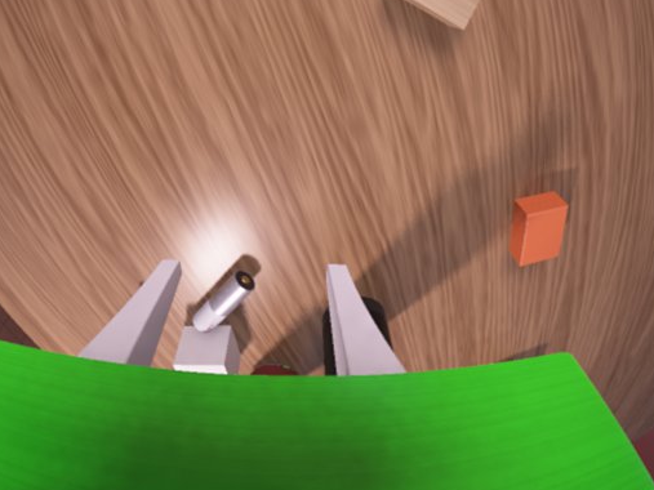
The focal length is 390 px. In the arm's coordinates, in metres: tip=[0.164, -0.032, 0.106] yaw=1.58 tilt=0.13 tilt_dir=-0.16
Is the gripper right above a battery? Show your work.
Battery: pixel (223, 301)
Where the gripper would land: (277, 121)
Error right in the picture ≈ -0.041 m
Error up in the picture ≈ -0.144 m
Picture right, in the arm's axes = (cos(yaw), sin(yaw)) = (cos(1.58), sin(1.58)) = (-0.009, 1.000)
Picture up, in the arm's axes = (-sin(yaw), cos(yaw)) = (-1.000, -0.009)
Move = error right × picture right + error up × picture up = -0.041 × (-0.009, 1.000) + (-0.144) × (-1.000, -0.009) = (0.144, -0.040) m
New position = tip + move = (0.164, -0.032) + (0.144, -0.040) = (0.308, -0.072) m
Length of the move = √(0.144² + (-0.040)²) = 0.149 m
Lined up (within 0.02 m)? 0.149 ≥ 0.02, so no
